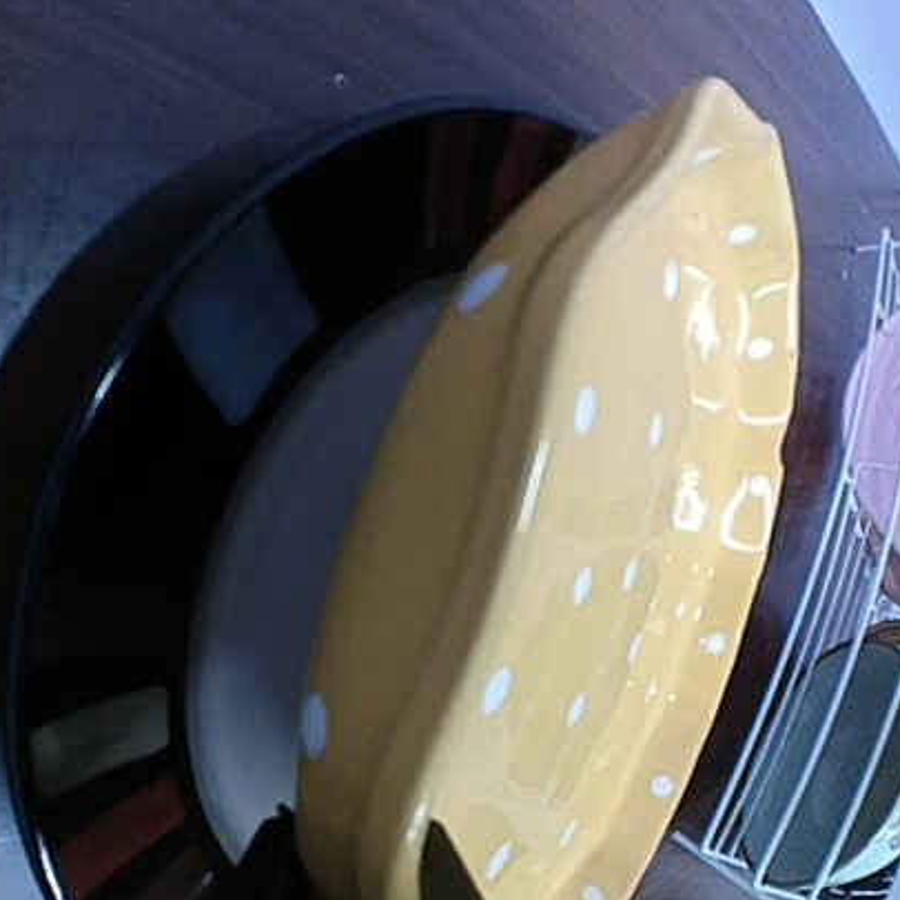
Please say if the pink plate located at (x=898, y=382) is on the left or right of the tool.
Pretty sure it's right.
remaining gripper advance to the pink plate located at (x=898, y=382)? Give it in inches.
About 9.4 inches, forward only.
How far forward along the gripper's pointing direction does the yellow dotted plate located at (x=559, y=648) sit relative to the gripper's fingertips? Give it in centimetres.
Roughly 4.8 centimetres ahead of the tips.
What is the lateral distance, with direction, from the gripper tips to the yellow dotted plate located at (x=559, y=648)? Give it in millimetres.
40 millimetres to the right to line up with the yellow dotted plate located at (x=559, y=648).
